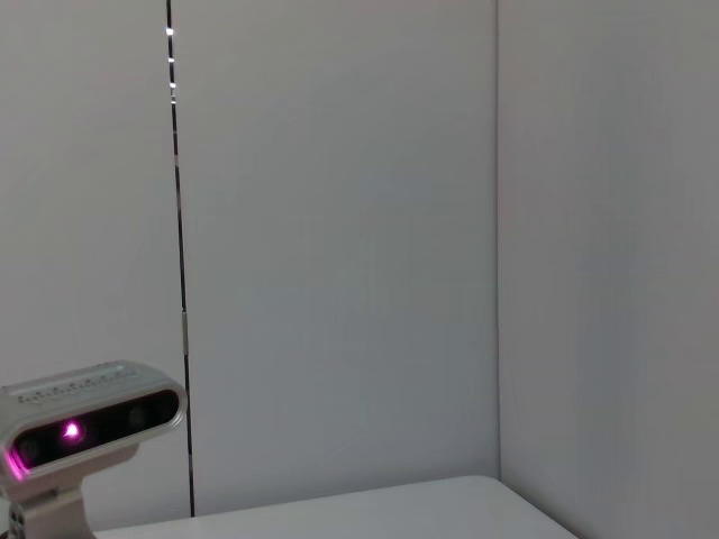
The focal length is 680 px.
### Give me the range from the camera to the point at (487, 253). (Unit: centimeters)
The depth is 81.1 cm.

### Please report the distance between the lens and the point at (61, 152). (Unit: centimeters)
It's roughly 67.5 cm from the lens.

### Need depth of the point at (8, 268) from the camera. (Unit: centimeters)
Its depth is about 67.1 cm.

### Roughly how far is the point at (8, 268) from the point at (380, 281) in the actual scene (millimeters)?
My estimate is 381 mm.

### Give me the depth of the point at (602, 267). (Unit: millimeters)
Approximately 615 mm.

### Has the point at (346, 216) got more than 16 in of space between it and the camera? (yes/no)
yes

